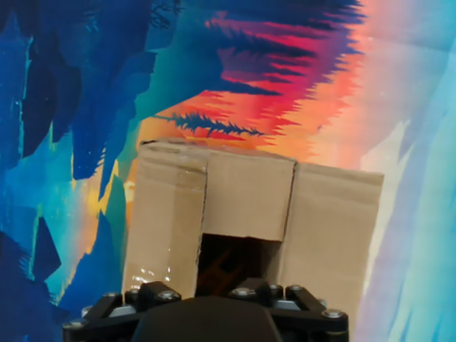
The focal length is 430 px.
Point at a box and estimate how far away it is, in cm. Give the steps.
Position in the image: (240, 195)
Endpoints: (133, 212), (368, 247)
Span in pixels = √((368 - 133)² + (247 - 212)²) = 238 px
Actual span ≈ 15.7 cm
Depth = focal length · actual span / span in pixels = 430 · 15.7 / 238 = 28.4 cm
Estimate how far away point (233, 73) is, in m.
0.422
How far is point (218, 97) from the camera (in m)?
0.424
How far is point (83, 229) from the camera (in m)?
0.437
